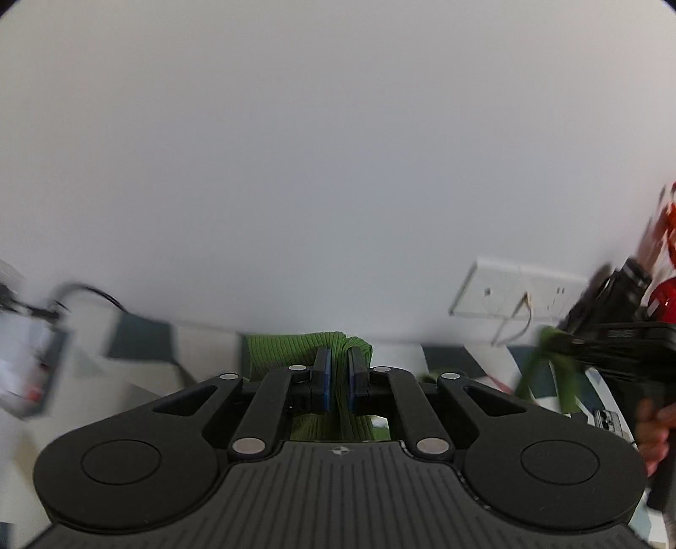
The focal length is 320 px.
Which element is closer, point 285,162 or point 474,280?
point 285,162

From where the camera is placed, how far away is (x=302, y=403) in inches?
3.66

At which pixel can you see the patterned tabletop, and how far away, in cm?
[139, 338], 34.6 cm

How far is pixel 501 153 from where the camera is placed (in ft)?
0.991

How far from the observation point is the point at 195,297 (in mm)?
369

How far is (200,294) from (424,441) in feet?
1.197

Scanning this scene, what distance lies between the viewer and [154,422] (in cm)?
6.2

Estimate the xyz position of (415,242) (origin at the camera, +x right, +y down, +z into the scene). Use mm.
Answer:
(88, -43, 358)

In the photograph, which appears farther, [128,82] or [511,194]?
[511,194]

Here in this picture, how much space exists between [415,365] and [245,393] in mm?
377

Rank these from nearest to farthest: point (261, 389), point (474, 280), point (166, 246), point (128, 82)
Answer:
point (261, 389)
point (128, 82)
point (166, 246)
point (474, 280)

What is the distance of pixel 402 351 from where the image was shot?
444 mm

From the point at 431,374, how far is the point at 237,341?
10.65 inches

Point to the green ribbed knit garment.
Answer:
[295,350]

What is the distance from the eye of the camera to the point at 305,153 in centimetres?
29.2

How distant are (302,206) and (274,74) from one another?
142 millimetres

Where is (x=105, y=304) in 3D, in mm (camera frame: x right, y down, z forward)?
(-334, 36, 354)

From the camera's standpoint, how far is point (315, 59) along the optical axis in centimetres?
24.3

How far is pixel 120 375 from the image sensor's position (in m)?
0.300
